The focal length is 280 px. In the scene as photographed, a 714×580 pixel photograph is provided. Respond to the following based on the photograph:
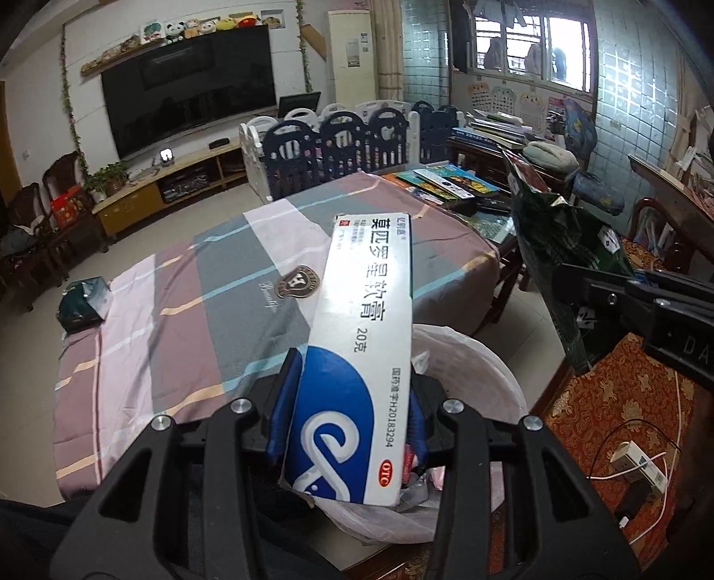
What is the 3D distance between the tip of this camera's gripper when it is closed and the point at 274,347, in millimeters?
266

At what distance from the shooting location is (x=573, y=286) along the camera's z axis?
0.100 meters

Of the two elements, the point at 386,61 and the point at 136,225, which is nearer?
the point at 136,225

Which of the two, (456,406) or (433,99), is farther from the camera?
(433,99)

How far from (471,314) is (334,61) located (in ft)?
8.969

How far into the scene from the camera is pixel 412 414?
0.079 metres

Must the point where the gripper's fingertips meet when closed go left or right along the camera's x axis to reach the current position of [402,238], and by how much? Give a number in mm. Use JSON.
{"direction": "right", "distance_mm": 27}

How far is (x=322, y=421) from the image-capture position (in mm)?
84

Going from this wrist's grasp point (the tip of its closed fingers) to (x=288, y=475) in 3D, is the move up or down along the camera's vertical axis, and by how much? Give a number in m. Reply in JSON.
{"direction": "down", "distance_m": 0.029}

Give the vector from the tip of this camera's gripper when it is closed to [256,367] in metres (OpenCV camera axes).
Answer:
(-0.120, 0.074, 0.214)

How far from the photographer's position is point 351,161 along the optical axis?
178.5 cm

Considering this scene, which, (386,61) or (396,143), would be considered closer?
(396,143)

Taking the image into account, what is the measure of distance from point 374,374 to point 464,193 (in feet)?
2.193

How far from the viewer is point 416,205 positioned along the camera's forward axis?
0.647 meters

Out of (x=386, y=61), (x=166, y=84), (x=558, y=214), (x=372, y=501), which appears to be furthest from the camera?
(x=386, y=61)

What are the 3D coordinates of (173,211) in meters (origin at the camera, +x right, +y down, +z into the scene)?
(-1.548, -0.679, 2.051)

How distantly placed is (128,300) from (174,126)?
92.13 inches

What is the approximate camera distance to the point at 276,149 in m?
1.481

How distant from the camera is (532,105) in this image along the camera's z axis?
7.138ft

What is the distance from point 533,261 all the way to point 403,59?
3.153 metres

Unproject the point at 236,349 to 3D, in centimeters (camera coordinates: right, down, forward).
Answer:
(-16.0, 9.2, 37.4)

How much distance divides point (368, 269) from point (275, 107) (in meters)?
2.956

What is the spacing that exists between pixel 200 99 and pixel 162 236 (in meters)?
1.367

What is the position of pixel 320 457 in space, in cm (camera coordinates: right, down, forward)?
(-0.8, 5.6, 7.7)

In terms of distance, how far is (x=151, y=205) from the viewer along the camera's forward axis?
1.831m

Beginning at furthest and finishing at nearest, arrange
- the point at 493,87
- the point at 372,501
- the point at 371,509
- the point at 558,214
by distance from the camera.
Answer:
1. the point at 493,87
2. the point at 371,509
3. the point at 558,214
4. the point at 372,501

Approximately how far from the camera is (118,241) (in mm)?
1814
